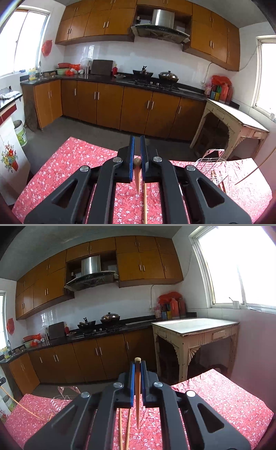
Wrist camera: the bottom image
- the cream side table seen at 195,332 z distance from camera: 0.643 m.
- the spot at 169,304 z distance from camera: 1.722 m.
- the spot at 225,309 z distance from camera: 0.912 m.
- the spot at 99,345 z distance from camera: 1.374 m.
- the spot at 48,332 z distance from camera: 1.639 m.
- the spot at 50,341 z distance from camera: 1.487 m.
